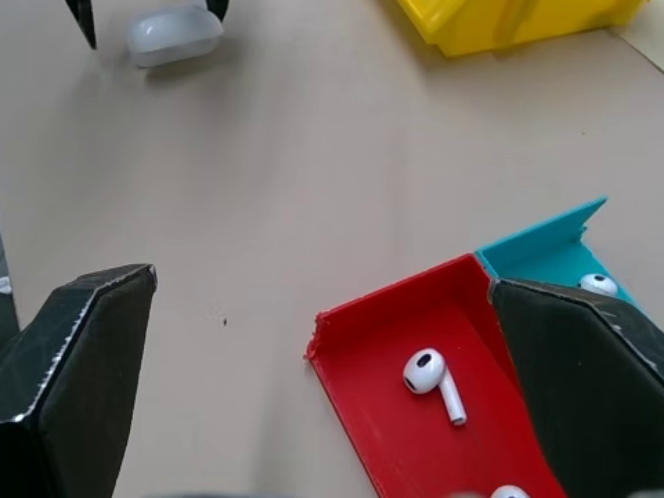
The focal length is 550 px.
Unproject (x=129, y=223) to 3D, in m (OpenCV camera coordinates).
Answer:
(-0.094, -0.012, 0.247)

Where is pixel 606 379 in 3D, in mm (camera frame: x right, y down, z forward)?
(35, 17, 73)

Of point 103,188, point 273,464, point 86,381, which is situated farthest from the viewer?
point 103,188

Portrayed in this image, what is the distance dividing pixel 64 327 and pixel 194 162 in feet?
0.708

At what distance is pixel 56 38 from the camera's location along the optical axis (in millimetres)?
314

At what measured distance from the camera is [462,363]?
225 millimetres

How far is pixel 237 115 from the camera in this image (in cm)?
29.2

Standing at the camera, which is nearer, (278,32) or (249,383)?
(249,383)

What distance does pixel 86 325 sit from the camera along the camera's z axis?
66 mm

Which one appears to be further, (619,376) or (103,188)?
(103,188)

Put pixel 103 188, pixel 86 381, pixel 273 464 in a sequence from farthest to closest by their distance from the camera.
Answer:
pixel 103 188, pixel 273 464, pixel 86 381

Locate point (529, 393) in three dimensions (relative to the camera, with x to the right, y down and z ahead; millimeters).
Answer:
(32, 24, 93)

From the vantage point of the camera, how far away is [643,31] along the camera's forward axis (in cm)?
36.5

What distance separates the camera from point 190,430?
0.652 feet

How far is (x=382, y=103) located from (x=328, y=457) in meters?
0.193

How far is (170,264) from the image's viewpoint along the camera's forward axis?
23.7cm

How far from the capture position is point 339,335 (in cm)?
22.0

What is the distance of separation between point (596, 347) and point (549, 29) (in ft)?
1.065

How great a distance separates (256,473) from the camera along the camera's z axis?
193mm

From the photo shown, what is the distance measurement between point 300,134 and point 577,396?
231 millimetres

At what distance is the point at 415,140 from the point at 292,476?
180 mm

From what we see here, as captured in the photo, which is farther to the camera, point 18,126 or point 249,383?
point 18,126

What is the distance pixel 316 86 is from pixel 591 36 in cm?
18.5
